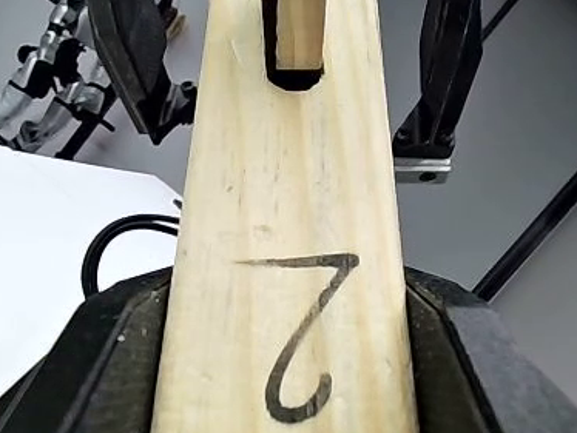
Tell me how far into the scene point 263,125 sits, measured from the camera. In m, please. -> 0.101
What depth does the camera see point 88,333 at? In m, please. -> 0.067
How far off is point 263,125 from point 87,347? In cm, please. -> 5.7
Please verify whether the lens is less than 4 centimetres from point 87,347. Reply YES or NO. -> NO.
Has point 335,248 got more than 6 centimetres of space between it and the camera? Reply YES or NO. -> YES.
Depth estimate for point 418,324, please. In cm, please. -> 7.8
